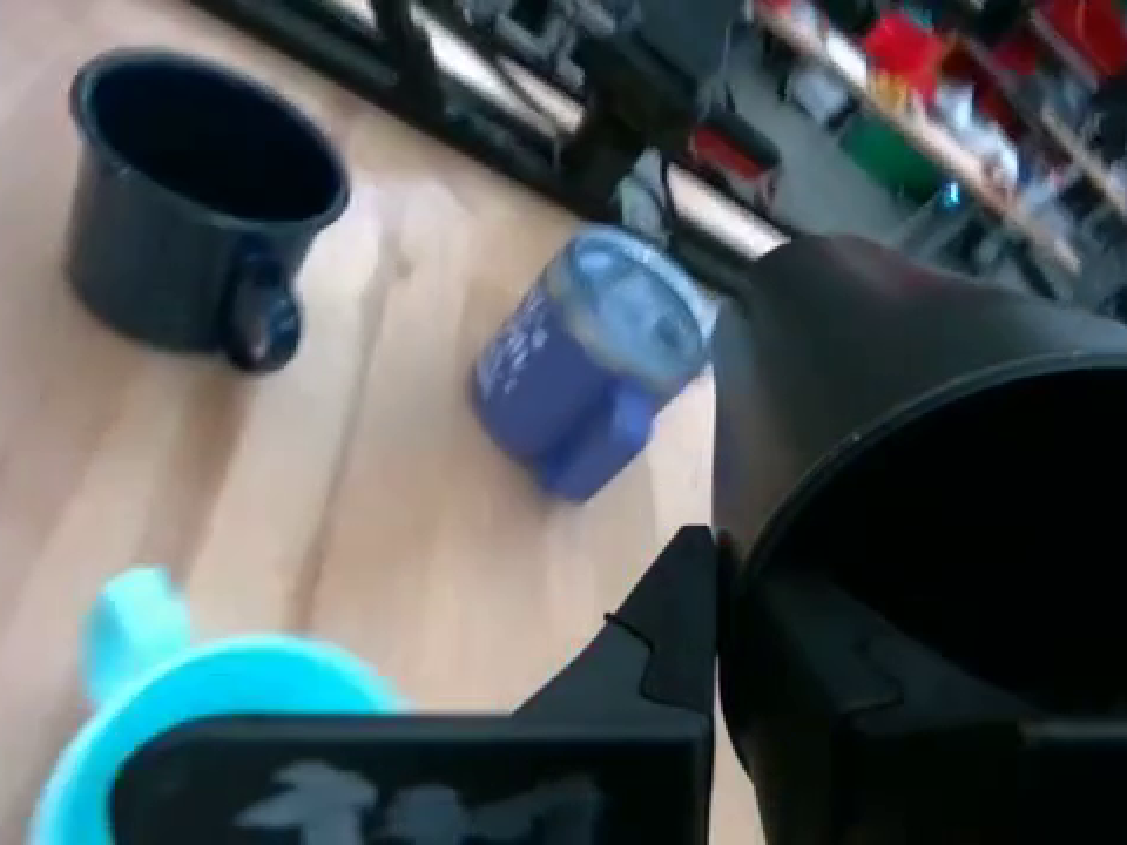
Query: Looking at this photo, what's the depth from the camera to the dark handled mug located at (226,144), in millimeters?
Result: 337 millimeters.
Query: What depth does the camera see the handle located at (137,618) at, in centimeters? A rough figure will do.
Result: 20 centimeters.
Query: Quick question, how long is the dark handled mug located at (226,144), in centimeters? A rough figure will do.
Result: 12 centimeters.
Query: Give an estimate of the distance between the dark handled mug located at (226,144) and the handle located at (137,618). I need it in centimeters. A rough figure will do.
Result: 23 centimeters.
